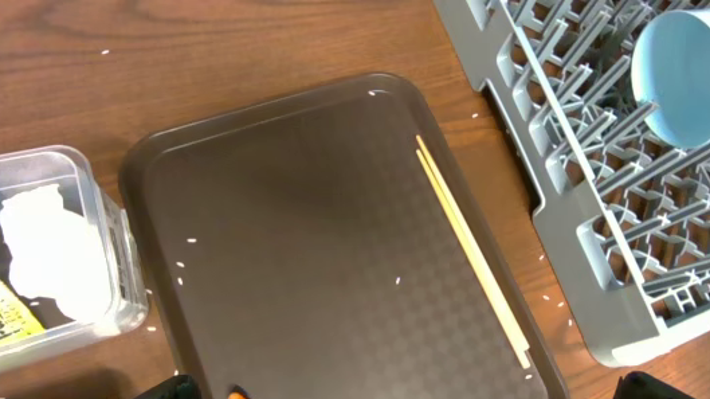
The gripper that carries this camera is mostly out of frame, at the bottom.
- Report the horizontal and vertical correction that brings the gripper in line with the light-blue cup at column 699, row 65. Answer in a sentence.
- Relative to where the gripper currently aims, the light-blue cup at column 699, row 65 lies 242 millimeters right and 46 millimeters up.
- What side-to-side motion aligns the claw with the black tray at column 328, row 313? Answer in a sentence.
- Seen from the wrist camera, the black tray at column 328, row 313 is offset from the fingertips by 74 millimeters left.
- In this picture, how far from the camera is the black tray at column 328, row 313? Answer in a sentence.
- The z-distance from the camera to the black tray at column 328, row 313 is 392 millimeters.
